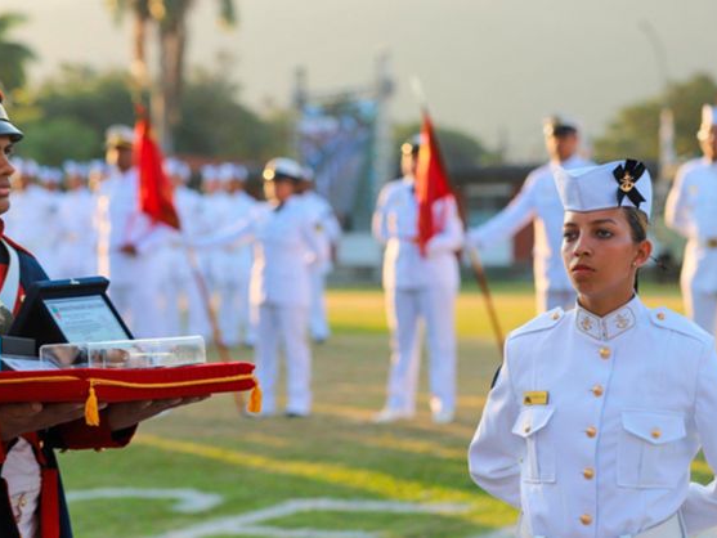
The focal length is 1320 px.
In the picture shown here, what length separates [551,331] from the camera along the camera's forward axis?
11.9 feet

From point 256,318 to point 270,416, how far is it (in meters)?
0.92

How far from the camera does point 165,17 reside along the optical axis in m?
40.0

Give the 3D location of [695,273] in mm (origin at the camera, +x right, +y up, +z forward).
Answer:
(2643, -35, 10341)

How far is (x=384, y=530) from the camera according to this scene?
676 cm

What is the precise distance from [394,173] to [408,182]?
4124cm

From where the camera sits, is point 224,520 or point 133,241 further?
point 133,241

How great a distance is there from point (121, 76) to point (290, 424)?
205ft

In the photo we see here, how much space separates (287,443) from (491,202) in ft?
122

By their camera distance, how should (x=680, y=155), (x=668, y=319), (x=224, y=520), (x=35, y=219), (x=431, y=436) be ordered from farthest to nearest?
(x=680, y=155) > (x=35, y=219) > (x=431, y=436) > (x=224, y=520) > (x=668, y=319)

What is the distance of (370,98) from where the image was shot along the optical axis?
49592 mm

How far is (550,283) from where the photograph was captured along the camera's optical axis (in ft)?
33.1

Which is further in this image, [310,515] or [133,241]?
[133,241]

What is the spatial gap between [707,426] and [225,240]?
8748 mm

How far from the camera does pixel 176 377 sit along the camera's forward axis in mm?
3315

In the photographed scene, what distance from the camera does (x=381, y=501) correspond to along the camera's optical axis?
295 inches

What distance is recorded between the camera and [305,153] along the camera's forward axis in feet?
162

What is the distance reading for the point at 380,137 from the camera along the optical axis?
161 feet

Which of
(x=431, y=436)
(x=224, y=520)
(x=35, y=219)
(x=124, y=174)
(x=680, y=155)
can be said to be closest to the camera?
(x=224, y=520)

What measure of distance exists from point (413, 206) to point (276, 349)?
6.03 ft

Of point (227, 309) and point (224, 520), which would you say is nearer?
point (224, 520)

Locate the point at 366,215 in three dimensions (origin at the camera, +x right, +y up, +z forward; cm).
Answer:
(28, 194, 4819)

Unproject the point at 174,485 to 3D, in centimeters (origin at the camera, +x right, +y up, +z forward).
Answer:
(-114, -134, 819)
